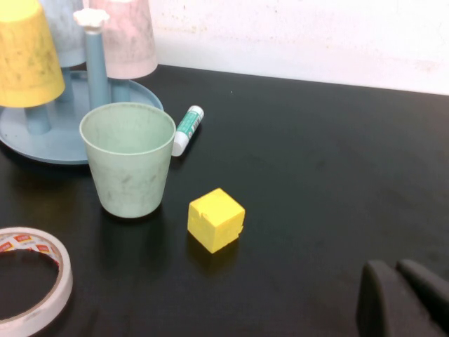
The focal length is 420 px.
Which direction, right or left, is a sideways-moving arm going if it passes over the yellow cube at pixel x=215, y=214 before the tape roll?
left

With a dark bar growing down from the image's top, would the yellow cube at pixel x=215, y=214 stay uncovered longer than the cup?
yes

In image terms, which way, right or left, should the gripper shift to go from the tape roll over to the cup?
right

